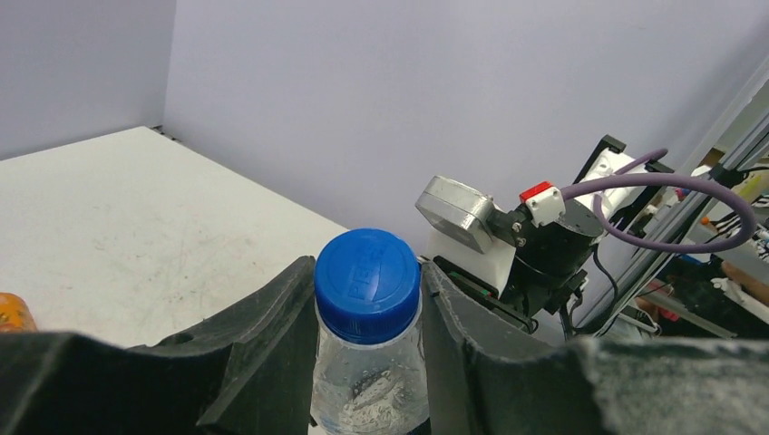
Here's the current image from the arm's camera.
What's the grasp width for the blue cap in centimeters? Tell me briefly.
To fit around the blue cap, the fingers should spread 3.1 cm.

